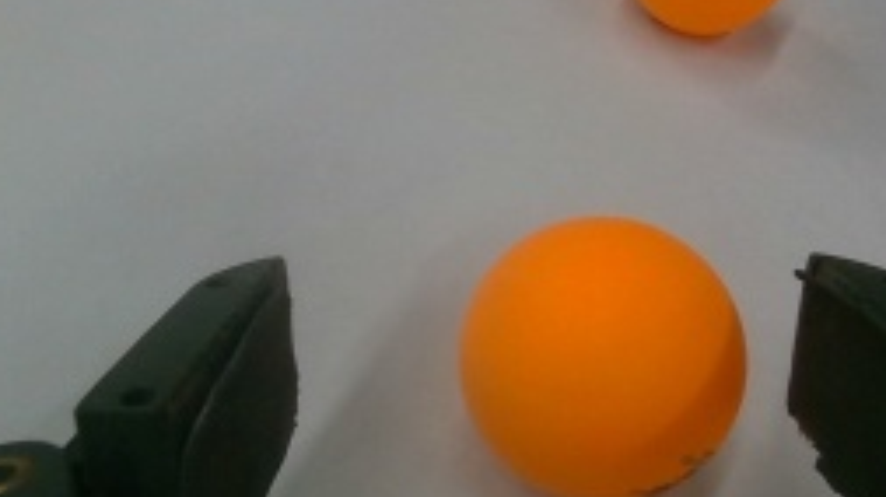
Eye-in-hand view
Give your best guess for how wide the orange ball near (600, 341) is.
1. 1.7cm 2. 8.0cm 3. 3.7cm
3
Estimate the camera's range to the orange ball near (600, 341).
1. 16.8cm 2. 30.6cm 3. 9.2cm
3
